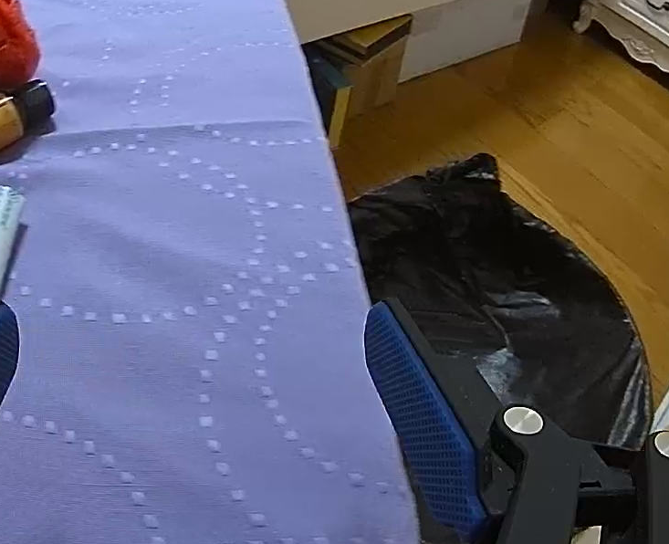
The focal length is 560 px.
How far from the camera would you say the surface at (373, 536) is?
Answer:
5.8 inches
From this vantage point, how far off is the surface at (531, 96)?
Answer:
56.9 inches
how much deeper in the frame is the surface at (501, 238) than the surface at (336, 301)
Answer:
9.6 inches
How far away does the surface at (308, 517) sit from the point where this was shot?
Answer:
5.8 inches
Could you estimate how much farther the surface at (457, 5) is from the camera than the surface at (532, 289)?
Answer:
31.7 inches
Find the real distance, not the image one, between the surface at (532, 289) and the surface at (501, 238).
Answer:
2.0 inches
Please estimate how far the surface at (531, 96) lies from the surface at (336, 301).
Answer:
57.0 inches
